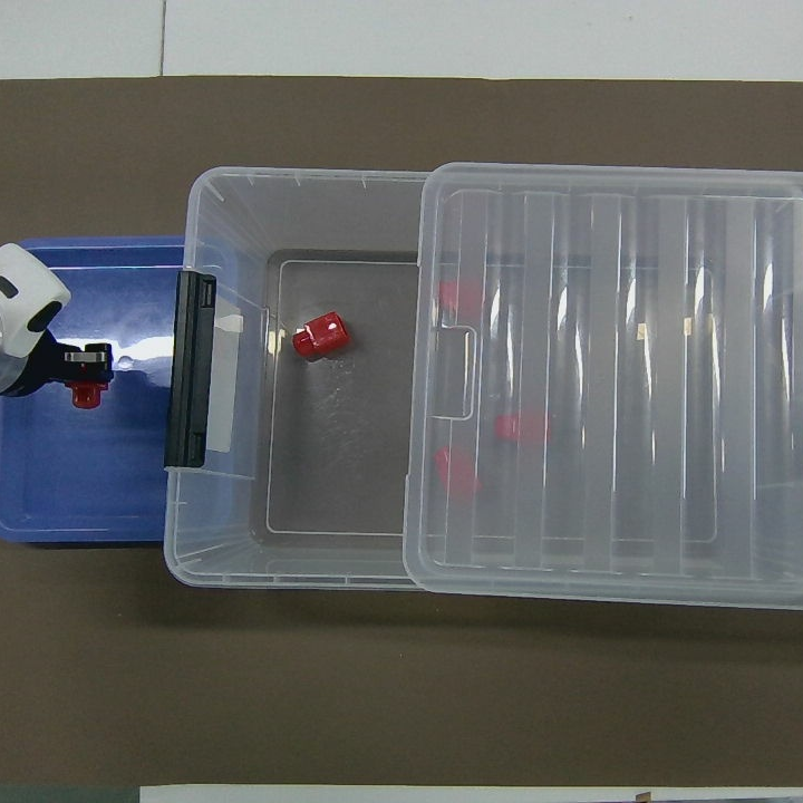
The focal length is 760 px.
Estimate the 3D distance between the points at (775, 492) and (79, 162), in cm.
83.7
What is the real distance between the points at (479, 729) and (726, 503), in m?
0.371
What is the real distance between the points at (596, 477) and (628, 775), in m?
0.360
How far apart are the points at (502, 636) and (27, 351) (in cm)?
53.3
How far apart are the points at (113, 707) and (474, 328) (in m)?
0.562
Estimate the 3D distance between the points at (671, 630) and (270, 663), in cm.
43.5
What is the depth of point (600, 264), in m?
0.696
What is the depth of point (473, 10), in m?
0.914
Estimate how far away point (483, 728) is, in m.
0.816
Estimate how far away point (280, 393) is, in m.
0.855
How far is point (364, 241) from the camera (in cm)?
87.8
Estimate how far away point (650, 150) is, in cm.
89.0
